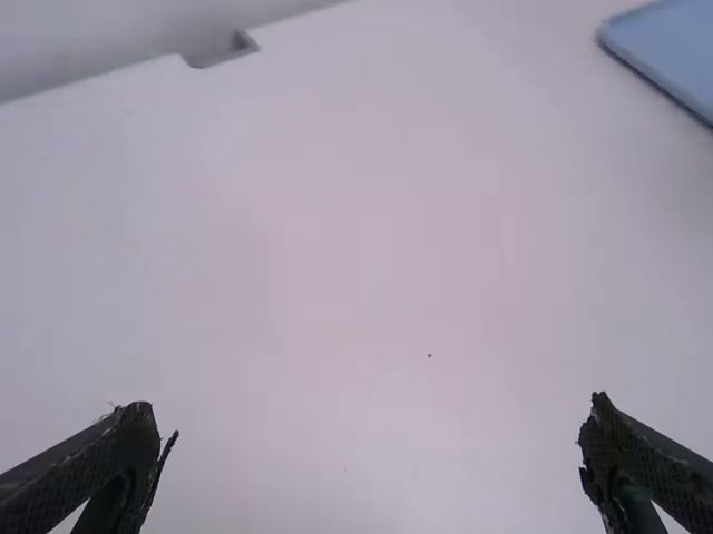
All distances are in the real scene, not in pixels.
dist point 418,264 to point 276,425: 5.5 in
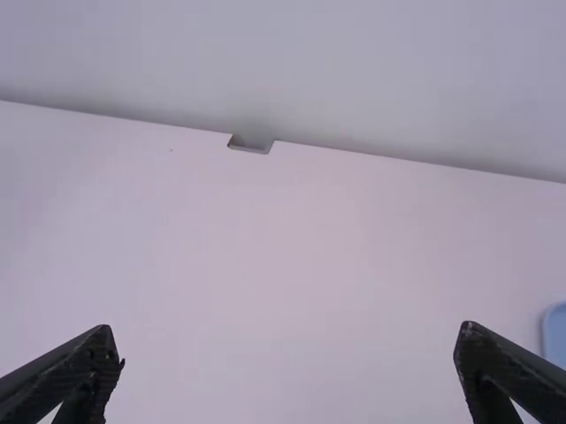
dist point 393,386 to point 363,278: 4.2 in
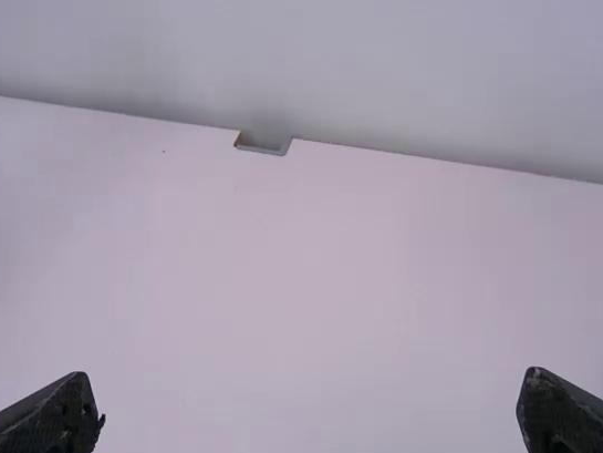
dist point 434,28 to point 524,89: 4.2 in
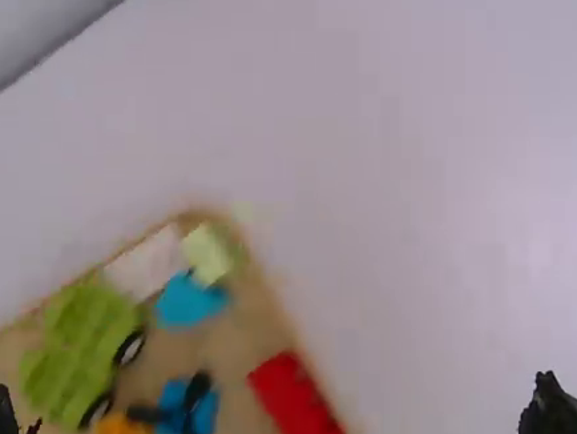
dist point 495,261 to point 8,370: 13.0 in
